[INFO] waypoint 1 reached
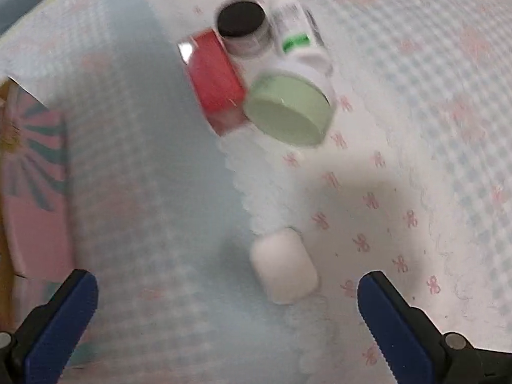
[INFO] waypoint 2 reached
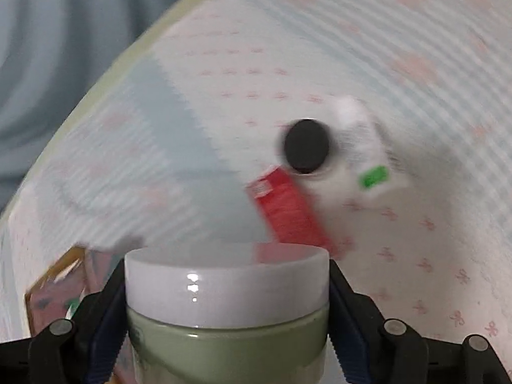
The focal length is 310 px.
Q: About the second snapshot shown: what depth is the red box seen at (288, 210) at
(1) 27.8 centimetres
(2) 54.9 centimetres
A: (1)
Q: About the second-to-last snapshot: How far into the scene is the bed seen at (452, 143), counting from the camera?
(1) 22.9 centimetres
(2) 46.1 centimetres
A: (1)
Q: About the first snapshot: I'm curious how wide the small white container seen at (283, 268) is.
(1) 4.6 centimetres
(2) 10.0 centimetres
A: (1)
